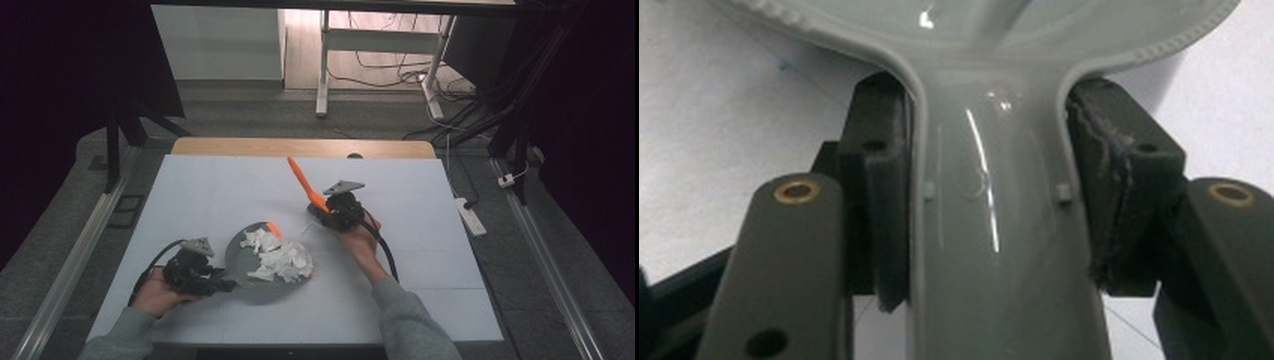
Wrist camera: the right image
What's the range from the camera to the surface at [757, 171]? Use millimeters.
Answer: 117 mm
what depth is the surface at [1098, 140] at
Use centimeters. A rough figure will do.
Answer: 9 cm
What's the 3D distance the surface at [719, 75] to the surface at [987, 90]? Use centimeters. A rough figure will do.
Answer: 6 cm
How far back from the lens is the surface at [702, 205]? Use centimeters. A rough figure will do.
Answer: 11 cm
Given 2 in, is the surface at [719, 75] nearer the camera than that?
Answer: no
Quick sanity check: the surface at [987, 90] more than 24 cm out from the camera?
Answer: no
